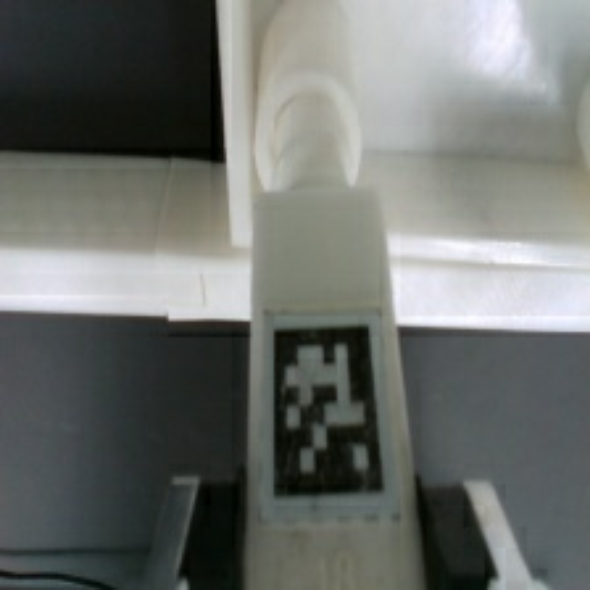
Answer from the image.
Measured from the camera, the farther of the spot at pixel (64, 104) and the spot at pixel (80, 401) is the spot at pixel (80, 401).
The actual distance between the spot at pixel (85, 541) and the spot at pixel (80, 401) is close to 5.1 in.
The range from the camera to the spot at pixel (85, 541) is 13.5 in.
In camera coordinates, the spot at pixel (562, 156) has a depth of 6.5 in.
Comparing the spot at pixel (122, 133) and the spot at pixel (549, 409), the smaller distance from the camera belongs to the spot at pixel (122, 133).
The range from the camera to the spot at pixel (72, 248) is 5.9 in.
